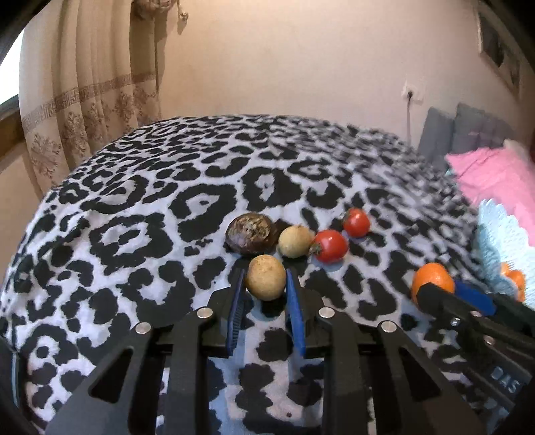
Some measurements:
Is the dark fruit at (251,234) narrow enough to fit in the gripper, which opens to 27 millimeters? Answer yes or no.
no
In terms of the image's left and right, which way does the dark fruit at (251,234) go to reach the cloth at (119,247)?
left
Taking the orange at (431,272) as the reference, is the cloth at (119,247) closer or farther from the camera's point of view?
farther
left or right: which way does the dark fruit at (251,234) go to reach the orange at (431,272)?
right
